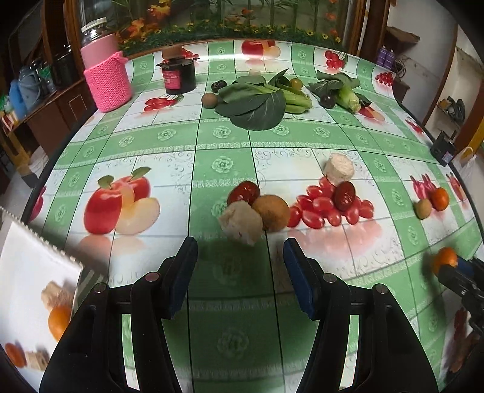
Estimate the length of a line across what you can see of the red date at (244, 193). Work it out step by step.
Actual span ≈ 2.2 cm
Edge pixels: (229, 193), (259, 193)
Span in the image = 259 - 229 = 30 px
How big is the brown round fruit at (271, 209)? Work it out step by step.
Actual span ≈ 2.7 cm
Edge pixels: (263, 195), (282, 228)
Span in the image = √((282 - 263)² + (228 - 195)²) = 38 px
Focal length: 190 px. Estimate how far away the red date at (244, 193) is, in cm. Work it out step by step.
Distance from the camera = focal length · actual span / span in the image = 190 · 2.2 / 30 = 13.9 cm
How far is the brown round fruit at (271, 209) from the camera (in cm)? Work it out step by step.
Distance from the camera = focal length · actual span / span in the image = 190 · 2.7 / 38 = 13.5 cm
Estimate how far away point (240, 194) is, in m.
0.137
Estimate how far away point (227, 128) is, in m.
0.211
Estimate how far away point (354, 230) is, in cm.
13.8
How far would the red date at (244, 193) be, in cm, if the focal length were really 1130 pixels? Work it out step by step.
Distance from the camera = focal length · actual span / span in the image = 1130 · 2.2 / 30 = 82.9 cm
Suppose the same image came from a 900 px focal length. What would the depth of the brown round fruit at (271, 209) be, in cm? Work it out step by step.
Distance from the camera = focal length · actual span / span in the image = 900 · 2.7 / 38 = 63.9 cm
